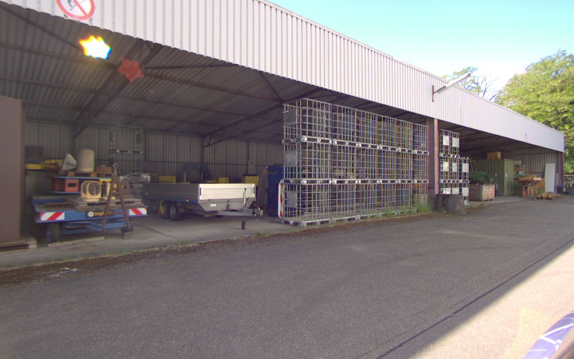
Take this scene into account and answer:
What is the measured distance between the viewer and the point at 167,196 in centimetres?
1022

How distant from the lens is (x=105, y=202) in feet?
23.2

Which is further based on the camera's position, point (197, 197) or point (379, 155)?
point (379, 155)

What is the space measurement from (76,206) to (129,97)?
31.1ft

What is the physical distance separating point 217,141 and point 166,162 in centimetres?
346

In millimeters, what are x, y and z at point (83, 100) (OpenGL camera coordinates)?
(-9064, 3376, -14689)

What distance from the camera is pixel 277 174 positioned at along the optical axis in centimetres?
1121

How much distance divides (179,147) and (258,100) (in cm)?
783

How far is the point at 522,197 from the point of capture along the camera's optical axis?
23.4 metres

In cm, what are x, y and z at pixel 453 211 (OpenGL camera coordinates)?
(665, -121, -1349)

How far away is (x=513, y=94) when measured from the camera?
160 feet

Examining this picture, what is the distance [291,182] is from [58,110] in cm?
1321

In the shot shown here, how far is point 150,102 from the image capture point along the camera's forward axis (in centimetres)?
1558

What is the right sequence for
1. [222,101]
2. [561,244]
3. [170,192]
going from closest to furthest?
[561,244] → [170,192] → [222,101]

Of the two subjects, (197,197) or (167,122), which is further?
(167,122)

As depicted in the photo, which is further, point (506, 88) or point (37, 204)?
point (506, 88)

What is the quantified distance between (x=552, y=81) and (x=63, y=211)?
5038 cm

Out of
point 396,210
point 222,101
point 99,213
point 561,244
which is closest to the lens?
point 99,213

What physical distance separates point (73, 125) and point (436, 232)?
1794cm

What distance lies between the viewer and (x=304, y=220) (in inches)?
362

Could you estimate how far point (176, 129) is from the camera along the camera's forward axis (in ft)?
69.3

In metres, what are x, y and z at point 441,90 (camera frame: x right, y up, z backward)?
(6.47, 3.60, -14.05)

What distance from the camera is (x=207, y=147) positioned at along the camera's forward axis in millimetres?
22980
